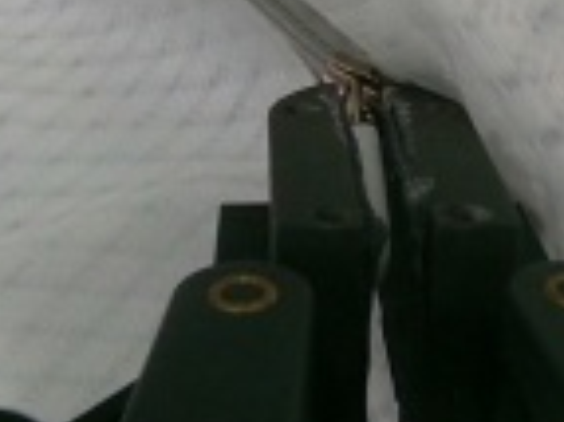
Operator: Range to the spot at column 230, row 246 in meters? Answer in JSON.
Robot: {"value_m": 0.084}
Operator: Estimate the distance between the camera and the spot at column 9, row 349. (Unit: meters) Answer in JSON.
Robot: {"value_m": 0.119}
Operator: Compare the depth of the spot at column 360, row 191 and the spot at column 143, row 305. Which is farther? Answer in JSON.
Robot: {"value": "spot at column 143, row 305"}
Operator: Which object lies further away from the lens, the spot at column 175, row 128 or the spot at column 368, row 163? Answer in JSON.
Robot: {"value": "spot at column 175, row 128"}
